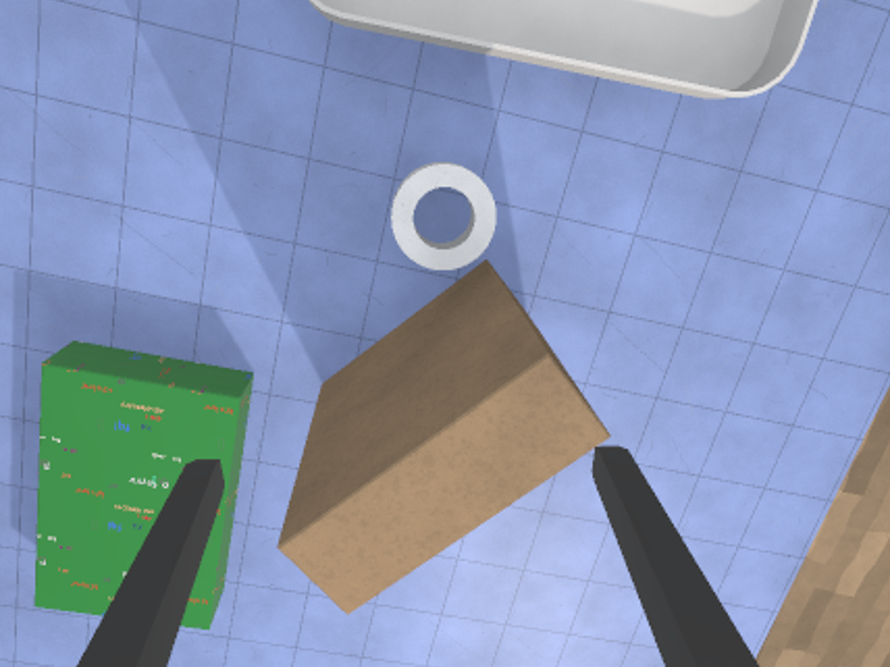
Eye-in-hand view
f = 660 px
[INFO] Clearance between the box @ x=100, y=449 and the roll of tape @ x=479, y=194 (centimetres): 11.4
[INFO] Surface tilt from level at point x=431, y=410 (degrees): 90
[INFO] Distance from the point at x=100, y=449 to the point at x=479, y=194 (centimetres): 24.2
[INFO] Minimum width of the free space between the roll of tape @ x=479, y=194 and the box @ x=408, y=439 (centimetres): 0.8
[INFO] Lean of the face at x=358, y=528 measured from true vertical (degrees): 90
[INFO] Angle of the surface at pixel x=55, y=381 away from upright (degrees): 90
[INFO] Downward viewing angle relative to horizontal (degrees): 72
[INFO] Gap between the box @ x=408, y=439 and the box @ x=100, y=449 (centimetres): 3.9
